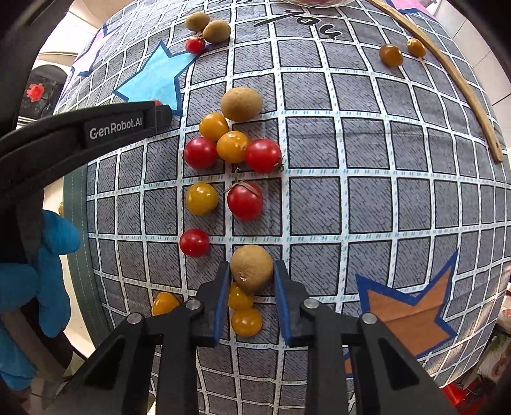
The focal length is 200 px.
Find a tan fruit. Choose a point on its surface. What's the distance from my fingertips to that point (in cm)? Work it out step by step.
Where the fingertips would meet: pixel (252, 271), depth ≈ 12.9 cm
Tan fruit: pixel (251, 261), depth ≈ 10.9 cm
Ahead = object depth - fingertip depth = 10.9 - 12.9 = -2.0 cm
Right of the fingertips ≈ -0.1 cm
Down from the fingertips ≈ -1.2 cm
Total distance = √(ahead² + right² + down²) = √((-2.0)² + (-0.1)² + (-1.2)²) = 2.3 cm
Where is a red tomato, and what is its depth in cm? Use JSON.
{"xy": [199, 153], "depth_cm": 11.8}
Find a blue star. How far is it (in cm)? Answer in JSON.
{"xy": [156, 81], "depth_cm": 14.7}
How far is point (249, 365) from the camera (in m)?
0.13
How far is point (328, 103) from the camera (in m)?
0.12
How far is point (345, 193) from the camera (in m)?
0.12
